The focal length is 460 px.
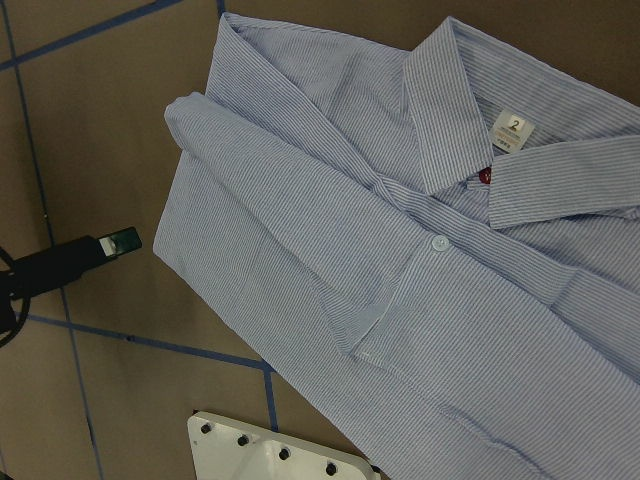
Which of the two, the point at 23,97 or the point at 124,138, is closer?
the point at 124,138

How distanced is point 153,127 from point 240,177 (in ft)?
0.47

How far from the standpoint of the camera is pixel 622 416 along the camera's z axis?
31.8 cm

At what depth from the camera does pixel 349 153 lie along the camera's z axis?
0.40 m

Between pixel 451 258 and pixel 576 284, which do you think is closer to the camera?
pixel 576 284

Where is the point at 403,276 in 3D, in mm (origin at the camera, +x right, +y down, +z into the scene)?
(70, 32, 394)

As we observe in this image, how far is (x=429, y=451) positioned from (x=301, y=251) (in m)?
0.21

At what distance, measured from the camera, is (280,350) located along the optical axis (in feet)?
1.57

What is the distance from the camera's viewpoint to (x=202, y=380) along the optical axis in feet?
1.89

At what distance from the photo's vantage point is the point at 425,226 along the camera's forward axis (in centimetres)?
38.0

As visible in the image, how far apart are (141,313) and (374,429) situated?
0.35m

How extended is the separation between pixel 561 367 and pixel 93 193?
0.57 m

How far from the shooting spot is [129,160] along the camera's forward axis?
1.829 ft

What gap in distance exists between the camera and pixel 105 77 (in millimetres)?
548

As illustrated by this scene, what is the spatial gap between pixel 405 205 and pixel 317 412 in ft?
0.82

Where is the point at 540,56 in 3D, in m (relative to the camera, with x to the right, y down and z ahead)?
(0.149, -0.124, 0.313)

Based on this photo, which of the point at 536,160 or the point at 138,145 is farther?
the point at 138,145

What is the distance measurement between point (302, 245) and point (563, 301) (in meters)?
0.22

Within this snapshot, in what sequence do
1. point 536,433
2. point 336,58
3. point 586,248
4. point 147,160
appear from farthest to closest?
point 147,160 > point 336,58 > point 536,433 > point 586,248

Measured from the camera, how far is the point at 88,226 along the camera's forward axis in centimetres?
63.2

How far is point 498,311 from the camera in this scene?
35.5 cm

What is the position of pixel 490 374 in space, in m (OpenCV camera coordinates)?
(0.132, 0.106, 0.360)

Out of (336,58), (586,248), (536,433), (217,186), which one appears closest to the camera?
(586,248)
